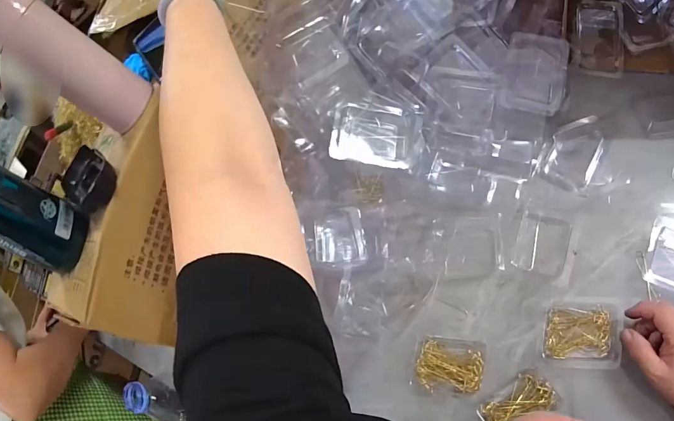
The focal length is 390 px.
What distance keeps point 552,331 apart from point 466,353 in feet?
0.305

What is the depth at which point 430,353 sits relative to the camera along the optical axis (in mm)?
387

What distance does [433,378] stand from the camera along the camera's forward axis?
14.98 inches

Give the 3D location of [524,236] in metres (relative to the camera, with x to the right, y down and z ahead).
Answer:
(0.210, 0.030, 0.403)

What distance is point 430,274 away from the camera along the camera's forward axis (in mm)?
433

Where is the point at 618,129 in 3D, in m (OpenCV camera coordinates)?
(0.350, -0.101, 0.387)

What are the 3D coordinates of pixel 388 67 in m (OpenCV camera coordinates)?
(0.060, -0.171, 0.441)

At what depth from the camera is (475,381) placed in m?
0.360

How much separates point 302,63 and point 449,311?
1.111ft

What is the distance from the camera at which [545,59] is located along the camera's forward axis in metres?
0.410

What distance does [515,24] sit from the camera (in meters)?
0.425

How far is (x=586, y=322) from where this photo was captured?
32.8cm

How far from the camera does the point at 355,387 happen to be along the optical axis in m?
0.407

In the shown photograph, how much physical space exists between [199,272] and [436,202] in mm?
320

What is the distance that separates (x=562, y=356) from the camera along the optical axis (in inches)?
12.83
